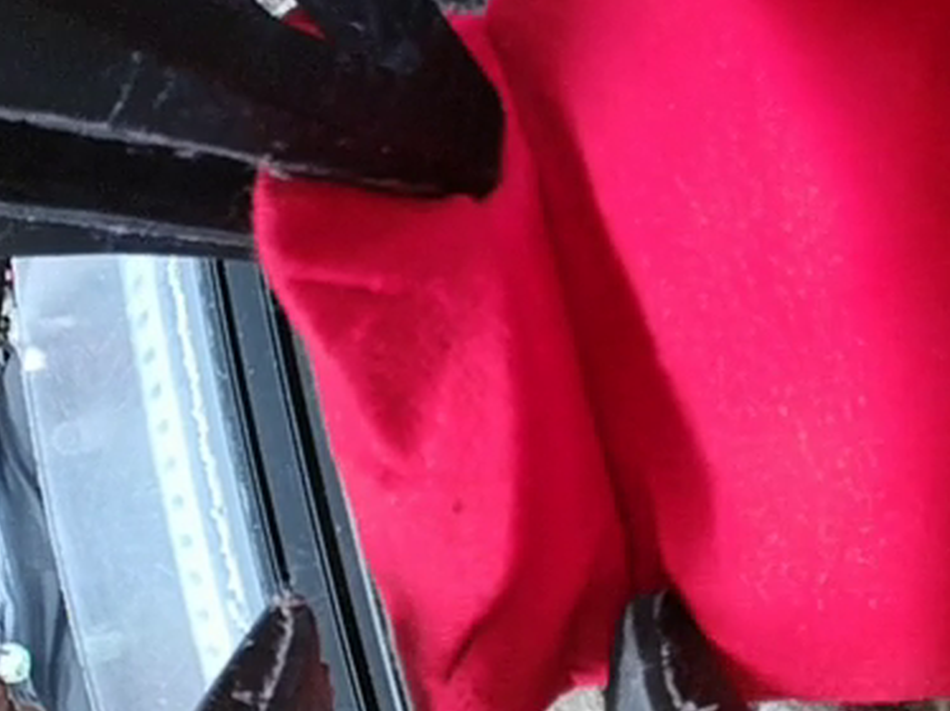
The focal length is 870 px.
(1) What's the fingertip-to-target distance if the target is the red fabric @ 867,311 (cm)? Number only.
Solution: 4.7
